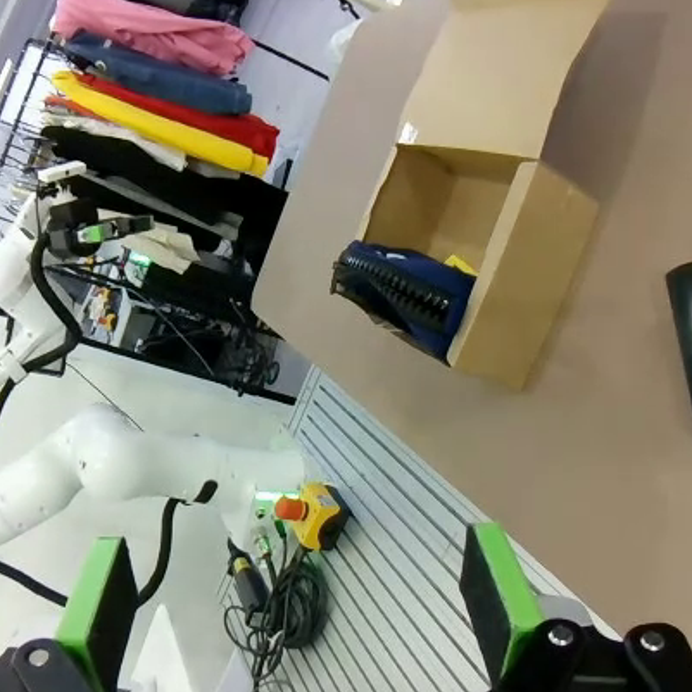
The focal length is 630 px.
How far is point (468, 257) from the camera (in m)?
0.637
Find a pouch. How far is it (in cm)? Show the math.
Location: (404, 290)
Edge pixels: (384, 325), (425, 257)
Span in the image = √((425 − 384)² + (325 − 257)²) = 79 px
True span ≈ 7.1 cm
Depth = focal length × true span / span in the image = 630 × 7.1 / 79 = 56.6 cm
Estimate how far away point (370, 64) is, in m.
0.973
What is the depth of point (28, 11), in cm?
600.4
